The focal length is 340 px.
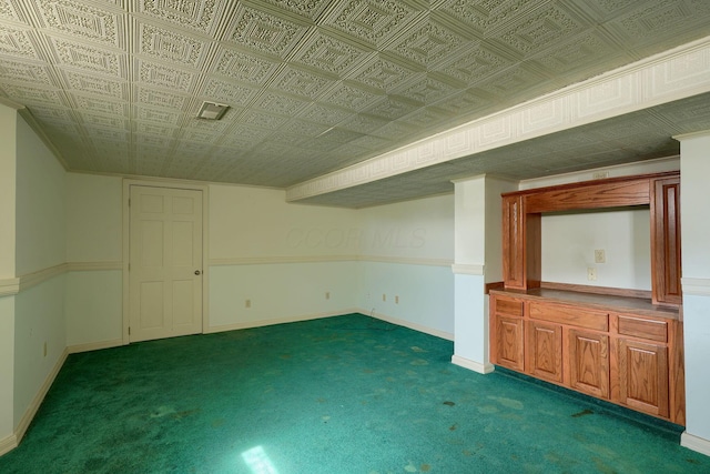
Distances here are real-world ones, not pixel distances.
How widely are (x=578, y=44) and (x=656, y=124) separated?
0.93m

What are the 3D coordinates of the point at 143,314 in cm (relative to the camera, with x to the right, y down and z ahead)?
(-296, 109, 479)

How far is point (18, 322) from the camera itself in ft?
7.98

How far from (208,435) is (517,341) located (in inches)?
114

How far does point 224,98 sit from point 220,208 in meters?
3.37

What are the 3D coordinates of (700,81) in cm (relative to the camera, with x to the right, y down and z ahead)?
(164, -74, 163)

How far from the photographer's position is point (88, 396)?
3.07 meters

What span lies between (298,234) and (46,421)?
399 centimetres

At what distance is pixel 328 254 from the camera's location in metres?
6.41

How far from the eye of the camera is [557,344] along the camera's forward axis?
3135mm

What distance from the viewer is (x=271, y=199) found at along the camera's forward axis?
5.76m

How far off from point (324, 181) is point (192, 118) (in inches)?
89.4

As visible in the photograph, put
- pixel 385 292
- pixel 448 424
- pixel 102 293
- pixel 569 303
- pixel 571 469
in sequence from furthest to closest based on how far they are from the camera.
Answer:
1. pixel 385 292
2. pixel 102 293
3. pixel 569 303
4. pixel 448 424
5. pixel 571 469

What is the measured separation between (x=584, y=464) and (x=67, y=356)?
528 cm

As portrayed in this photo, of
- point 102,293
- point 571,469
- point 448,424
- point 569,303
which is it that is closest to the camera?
point 571,469

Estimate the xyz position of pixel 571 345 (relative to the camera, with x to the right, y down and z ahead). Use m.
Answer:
(1.93, 0.97, 3.04)

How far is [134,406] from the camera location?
2.88 metres

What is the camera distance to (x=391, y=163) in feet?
11.5

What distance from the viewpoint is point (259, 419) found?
8.85ft

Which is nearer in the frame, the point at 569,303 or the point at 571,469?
the point at 571,469

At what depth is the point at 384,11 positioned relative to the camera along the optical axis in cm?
140

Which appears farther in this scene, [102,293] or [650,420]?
[102,293]

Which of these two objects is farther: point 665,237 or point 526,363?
point 526,363
